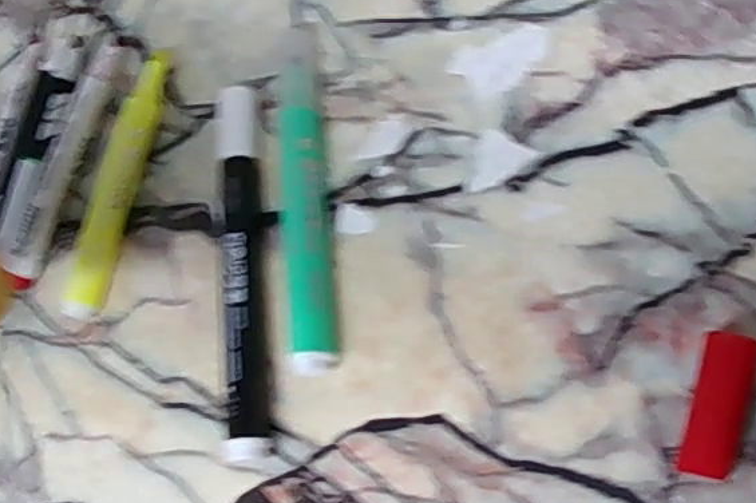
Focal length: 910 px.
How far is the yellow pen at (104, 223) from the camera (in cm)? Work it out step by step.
Actual size ~ 12.1 cm
Edges: (76, 317), (156, 52)
Apparent size = sqrt((156 - 76)**2 + (317 - 52)**2) = 277 px
Distance from the camera = focal length * actual size / apparent size = 910 * 12.1 / 277 = 39.8 cm
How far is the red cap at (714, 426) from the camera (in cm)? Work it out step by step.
Actual size ~ 3.8 cm
Edges: (703, 477), (737, 333)
Apparent size = sqrt((737 - 703)**2 + (477 - 333)**2) = 148 px
Distance from the camera = focal length * actual size / apparent size = 910 * 3.8 / 148 = 23.4 cm
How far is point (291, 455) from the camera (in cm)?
30.2
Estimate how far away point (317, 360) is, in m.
0.30
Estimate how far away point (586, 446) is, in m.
0.25
